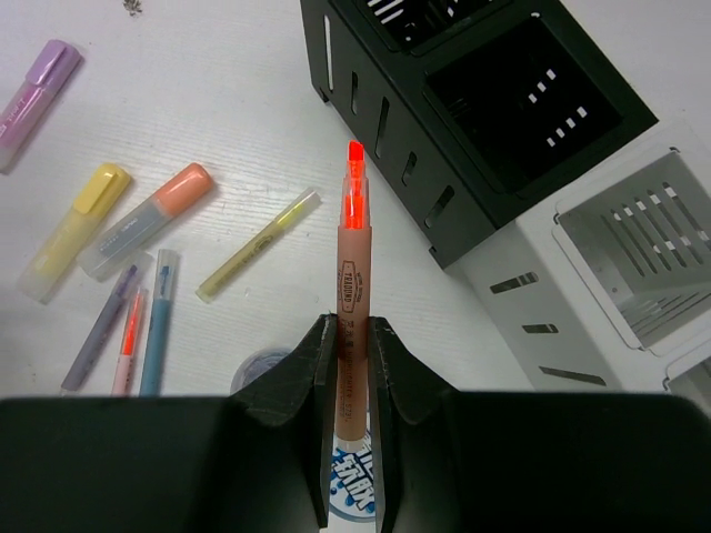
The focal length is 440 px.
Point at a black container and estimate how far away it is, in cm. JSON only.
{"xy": [482, 104], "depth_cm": 31.4}
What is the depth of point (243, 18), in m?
0.373
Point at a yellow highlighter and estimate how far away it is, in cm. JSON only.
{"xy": [109, 182], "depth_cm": 33.1}
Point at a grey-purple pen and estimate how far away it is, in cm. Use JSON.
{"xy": [139, 261], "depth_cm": 33.6}
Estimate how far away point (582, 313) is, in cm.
20.7
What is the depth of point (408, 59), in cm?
22.6
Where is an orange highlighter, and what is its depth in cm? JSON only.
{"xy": [353, 230], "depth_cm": 13.4}
